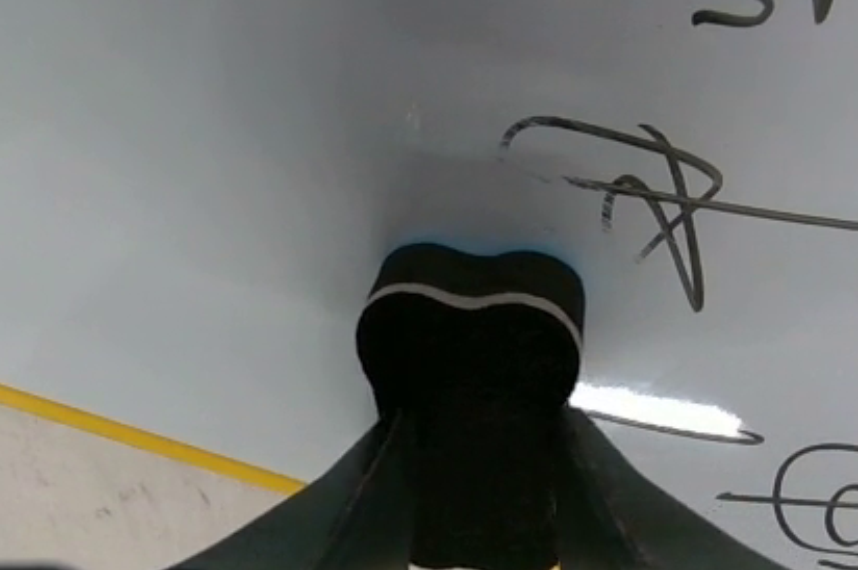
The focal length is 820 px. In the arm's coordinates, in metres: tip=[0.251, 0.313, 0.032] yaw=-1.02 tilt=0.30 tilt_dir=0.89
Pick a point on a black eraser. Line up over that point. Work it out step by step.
Black eraser: pixel (471, 348)
Spot straight below the gripper: (480, 422)
Offset right in the picture ≈ -0.002 m
Offset up in the picture ≈ 0.014 m
Picture right, in the arm's axes = (cos(yaw), sin(yaw)) = (cos(-1.02), sin(-1.02)) = (0.523, -0.852)
Picture up, in the arm's axes = (-sin(yaw), cos(yaw)) = (0.852, 0.523)
Move = offset right × picture right + offset up × picture up = -0.002 × (0.523, -0.852) + 0.014 × (0.852, 0.523) = (0.011, 0.009) m
New position = tip + move = (0.251, 0.313) + (0.011, 0.009) = (0.262, 0.322) m
Distance to move = √(0.011² + 0.009²) = 0.014 m
Lined up to begin with (within 0.02 m)? 0.014 < 0.02, so yes
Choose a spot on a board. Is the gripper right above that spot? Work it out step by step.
Board: pixel (198, 75)
Spot straight below the gripper: (480, 422)
Offset right in the picture ≈ -0.050 m
Offset up in the picture ≈ 0.056 m
Picture right, in the arm's axes = (cos(yaw), sin(yaw)) = (cos(-1.02), sin(-1.02)) = (0.523, -0.852)
Picture up, in the arm's axes = (-sin(yaw), cos(yaw)) = (0.852, 0.523)
Move = offset right × picture right + offset up × picture up = -0.050 × (0.523, -0.852) + 0.056 × (0.852, 0.523) = (0.022, 0.072) m
New position = tip + move = (0.251, 0.313) + (0.022, 0.072) = (0.273, 0.385) m
Distance to move = √(0.022² + 0.072²) = 0.075 m
Lined up (within 0.02 m)? 0.075 ≥ 0.02, so no
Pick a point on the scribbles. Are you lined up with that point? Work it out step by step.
Scribbles: pixel (800, 223)
Spot straight below the gripper: (480, 422)
Offset right in the picture ≈ 0.055 m
Offset up in the picture ≈ 0.032 m
Picture right, in the arm's axes = (cos(yaw), sin(yaw)) = (cos(-1.02), sin(-1.02)) = (0.523, -0.852)
Picture up, in the arm's axes = (-sin(yaw), cos(yaw)) = (0.852, 0.523)
Move = offset right × picture right + offset up × picture up = 0.055 × (0.523, -0.852) + 0.032 × (0.852, 0.523) = (0.056, -0.030) m
New position = tip + move = (0.251, 0.313) + (0.056, -0.030) = (0.307, 0.283) m
Distance to move = √(0.056² + (-0.030)²) = 0.064 m
Lined up (within 0.02 m)? 0.064 ≥ 0.02, so no
